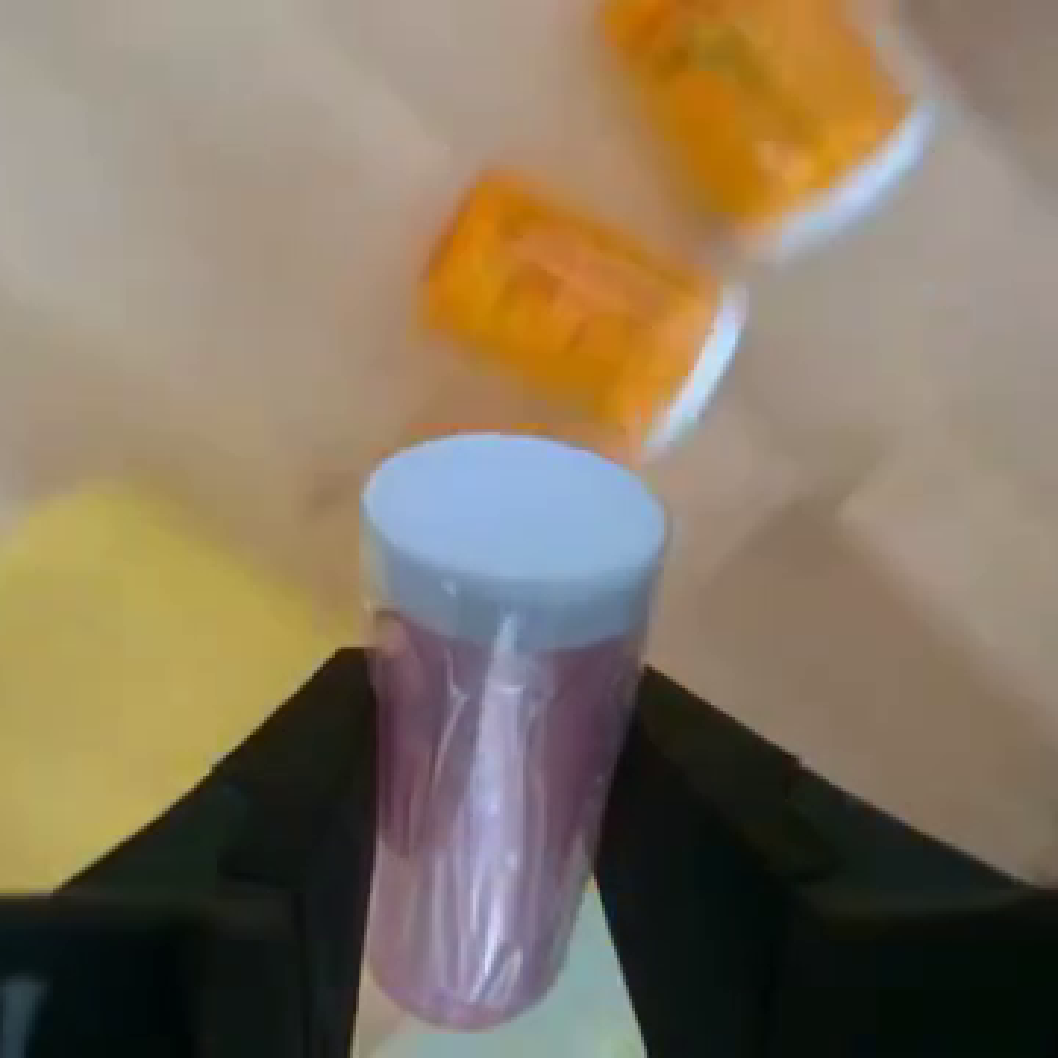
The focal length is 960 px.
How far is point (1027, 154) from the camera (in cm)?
23.3
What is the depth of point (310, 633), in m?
0.27
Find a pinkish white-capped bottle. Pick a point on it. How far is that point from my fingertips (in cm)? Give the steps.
Where the fingertips would meet: at (495, 695), depth ≈ 10.9 cm
Pinkish white-capped bottle: at (501, 750), depth ≈ 8.4 cm
Ahead = object depth - fingertip depth = 8.4 - 10.9 = -2.5 cm
Right of the fingertips ≈ -0.2 cm
Down from the fingertips ≈ 0.1 cm
Distance = √(ahead² + right² + down²) = √((-2.5)² + (-0.2)² + 0.1²) = 2.5 cm
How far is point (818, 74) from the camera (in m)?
0.20
